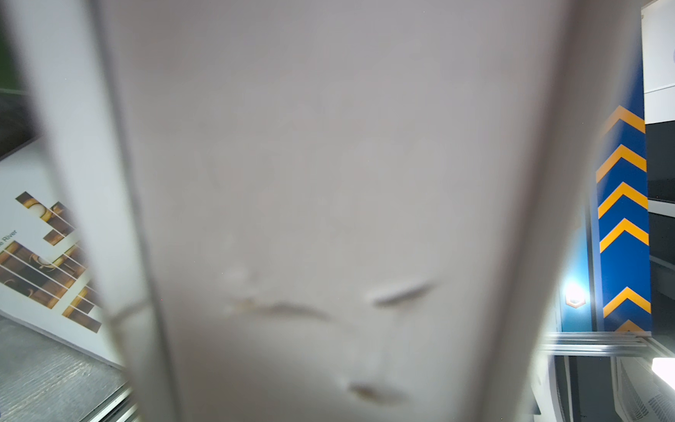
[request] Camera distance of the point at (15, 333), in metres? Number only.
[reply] 0.244
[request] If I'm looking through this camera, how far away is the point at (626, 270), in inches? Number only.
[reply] 26.5
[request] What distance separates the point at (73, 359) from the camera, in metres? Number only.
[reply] 0.286
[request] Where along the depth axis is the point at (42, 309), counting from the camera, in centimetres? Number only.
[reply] 26.2
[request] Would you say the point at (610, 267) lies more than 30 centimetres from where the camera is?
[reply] Yes.
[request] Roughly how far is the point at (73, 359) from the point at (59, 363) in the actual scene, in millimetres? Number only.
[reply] 13
